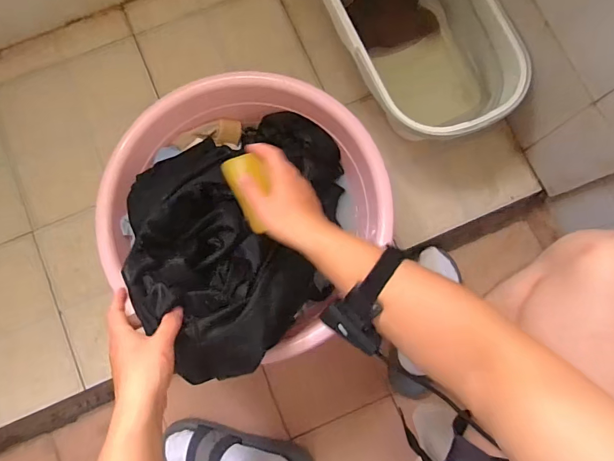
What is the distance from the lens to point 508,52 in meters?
0.670

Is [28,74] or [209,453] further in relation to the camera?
[28,74]

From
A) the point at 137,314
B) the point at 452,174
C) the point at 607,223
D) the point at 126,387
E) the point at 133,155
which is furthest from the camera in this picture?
the point at 452,174

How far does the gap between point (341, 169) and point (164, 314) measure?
0.366m

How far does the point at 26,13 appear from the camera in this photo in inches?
30.24

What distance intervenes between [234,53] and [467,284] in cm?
65.3

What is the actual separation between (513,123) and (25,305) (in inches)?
37.43

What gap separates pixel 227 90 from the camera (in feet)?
2.007

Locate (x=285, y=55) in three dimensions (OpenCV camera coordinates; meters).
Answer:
(-0.042, -0.345, 0.809)

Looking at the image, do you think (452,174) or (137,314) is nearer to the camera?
(137,314)

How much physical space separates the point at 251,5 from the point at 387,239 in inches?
22.73

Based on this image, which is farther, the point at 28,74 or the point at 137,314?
the point at 28,74

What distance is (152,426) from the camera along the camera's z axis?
1.221 ft

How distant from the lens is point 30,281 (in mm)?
735

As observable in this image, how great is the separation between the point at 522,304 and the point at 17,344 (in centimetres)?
80.8

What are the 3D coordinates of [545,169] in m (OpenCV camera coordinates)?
(0.429, -0.110, 0.737)

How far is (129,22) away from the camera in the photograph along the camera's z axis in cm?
81.4

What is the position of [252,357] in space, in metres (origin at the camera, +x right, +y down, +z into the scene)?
(-0.064, 0.149, 0.478)

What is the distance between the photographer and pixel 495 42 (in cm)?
69.1

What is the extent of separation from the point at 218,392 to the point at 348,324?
0.447m

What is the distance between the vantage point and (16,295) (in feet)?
2.411

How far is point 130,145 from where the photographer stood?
1.910 ft

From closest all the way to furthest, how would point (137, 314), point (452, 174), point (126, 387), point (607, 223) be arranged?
point (126, 387) < point (137, 314) < point (607, 223) < point (452, 174)
